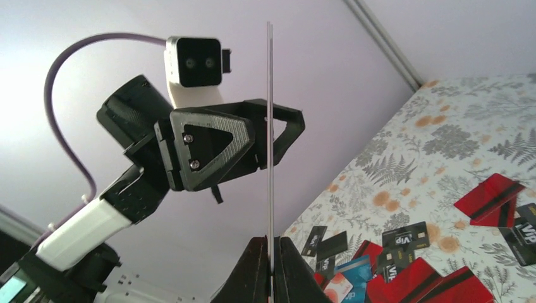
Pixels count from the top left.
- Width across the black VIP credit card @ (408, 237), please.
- 4.1cm
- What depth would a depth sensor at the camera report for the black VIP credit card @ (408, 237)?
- 48.9cm
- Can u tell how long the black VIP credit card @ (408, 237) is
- 8.1cm
